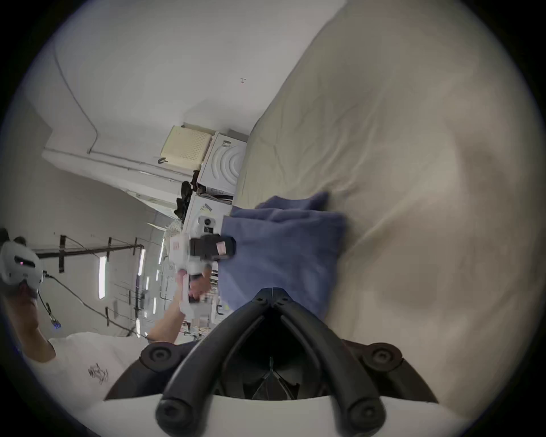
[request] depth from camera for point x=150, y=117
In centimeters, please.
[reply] 122.6 cm.
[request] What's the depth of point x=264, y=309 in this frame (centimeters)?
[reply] 8.1 cm.
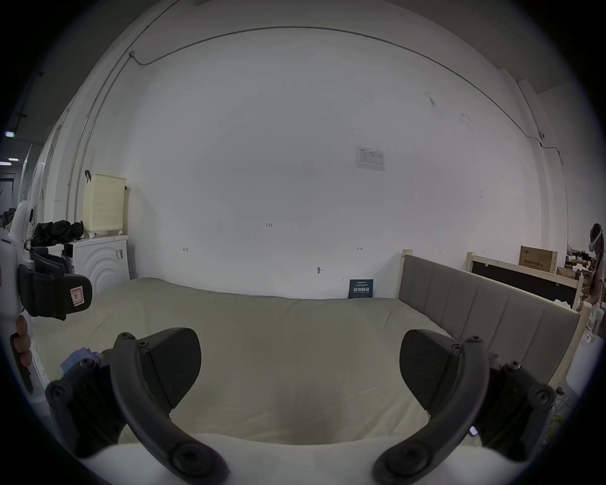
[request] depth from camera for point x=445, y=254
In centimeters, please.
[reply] 120.6 cm.
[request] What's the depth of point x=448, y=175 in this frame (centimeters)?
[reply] 114.7 cm.
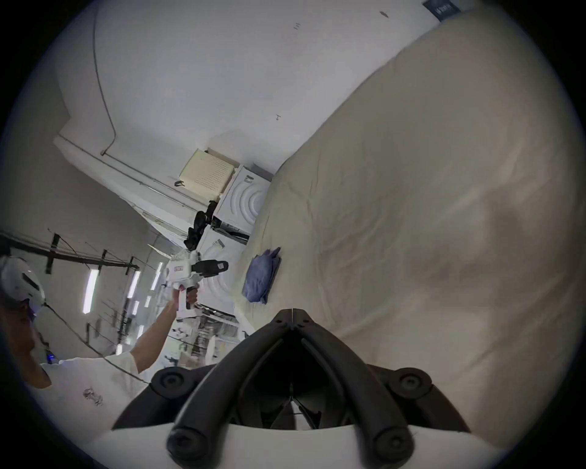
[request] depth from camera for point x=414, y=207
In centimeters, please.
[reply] 20.4 cm.
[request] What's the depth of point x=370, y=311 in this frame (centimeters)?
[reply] 20.5 cm.
